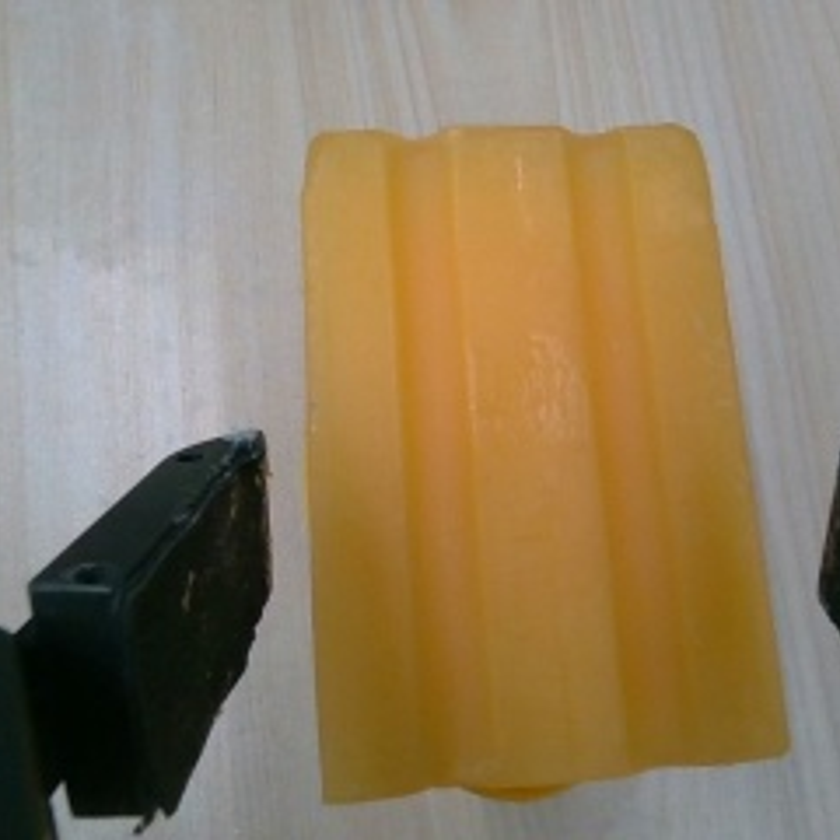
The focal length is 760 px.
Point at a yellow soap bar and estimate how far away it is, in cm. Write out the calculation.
Pixel: (540, 614)
Edges: (526, 129), (555, 790)
Span in pixels = sqrt((555 - 526)**2 + (790 - 129)**2) = 662 px
Physical span ~ 10.6 cm
Distance = focal length * physical span / span in pixels = 760 * 10.6 / 662 = 12.2 cm
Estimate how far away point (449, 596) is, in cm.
11.5
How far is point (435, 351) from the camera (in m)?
0.12
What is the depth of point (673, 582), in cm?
11.7
